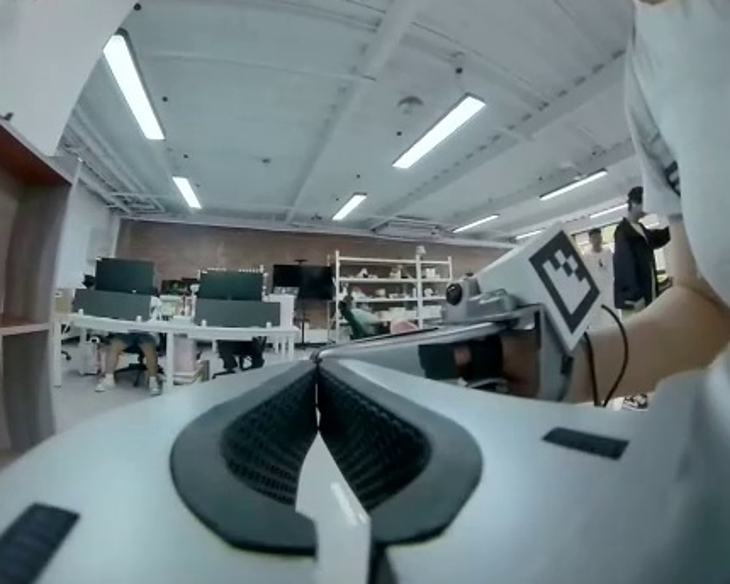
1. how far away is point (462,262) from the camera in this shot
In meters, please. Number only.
4.883
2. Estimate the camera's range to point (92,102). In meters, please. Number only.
1.090
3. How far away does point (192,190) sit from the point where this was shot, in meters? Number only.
2.775
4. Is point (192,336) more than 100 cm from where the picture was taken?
yep
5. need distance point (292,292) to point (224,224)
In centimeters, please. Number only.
259.4
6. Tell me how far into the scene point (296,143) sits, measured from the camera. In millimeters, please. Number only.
2499
